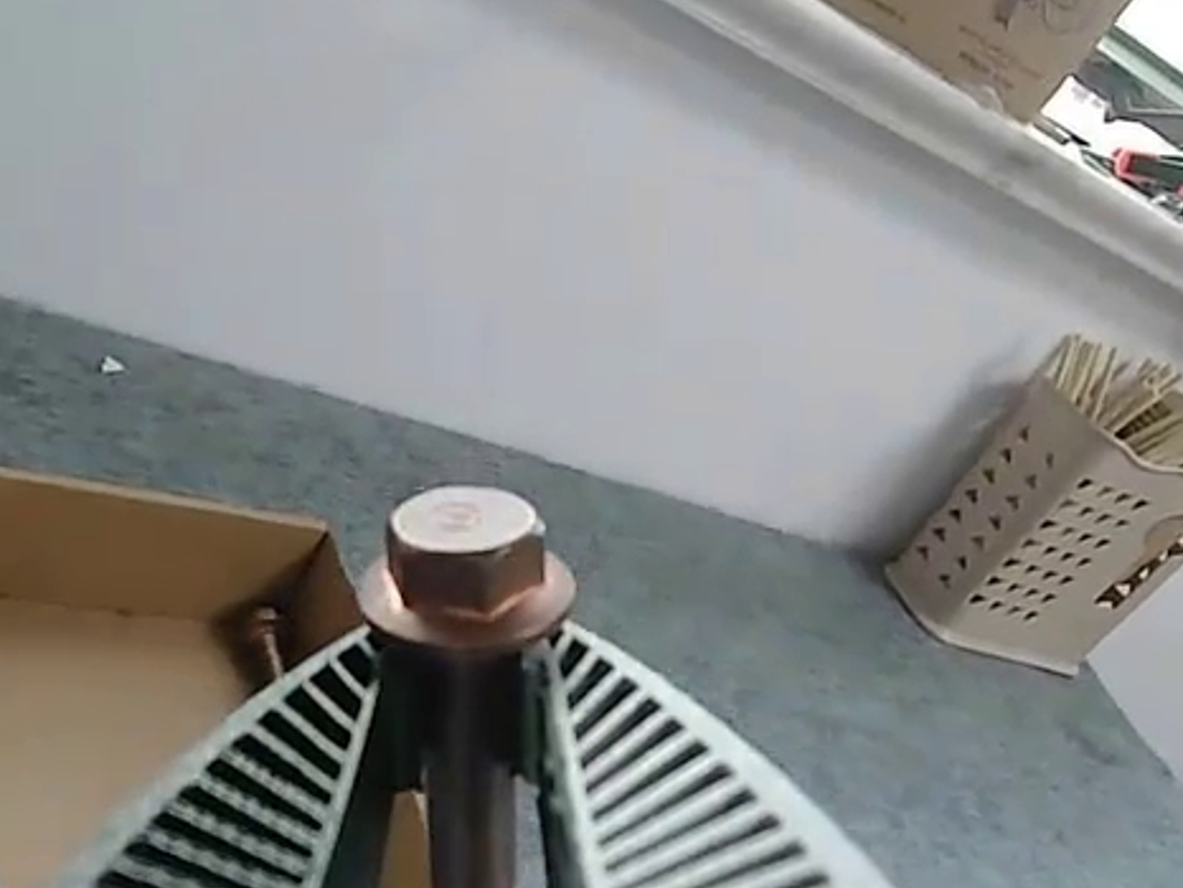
The real-world width of the beige perforated holder seen at (1064, 531) is close to 5 inches.
The distance between the lens and the beige perforated holder seen at (1064, 531) is 26 inches.
The bolt seen at (468, 597) has a depth from the camera of 4 inches.
